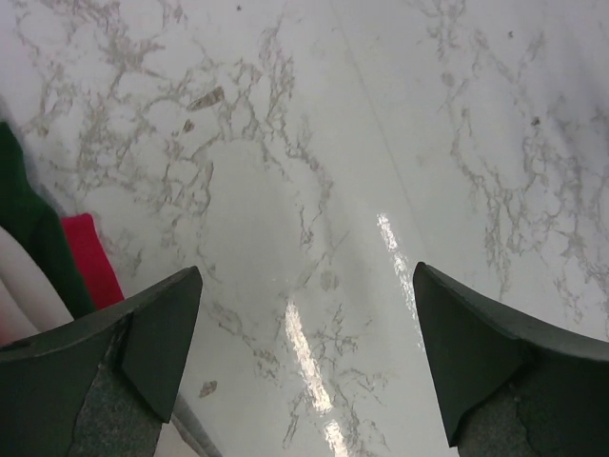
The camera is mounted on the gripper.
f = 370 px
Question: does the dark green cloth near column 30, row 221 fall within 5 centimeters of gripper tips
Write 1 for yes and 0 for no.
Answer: 0

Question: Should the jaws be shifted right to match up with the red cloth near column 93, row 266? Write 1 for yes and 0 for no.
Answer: 0

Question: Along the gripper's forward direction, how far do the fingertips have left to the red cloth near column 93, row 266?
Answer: 1.9 centimeters

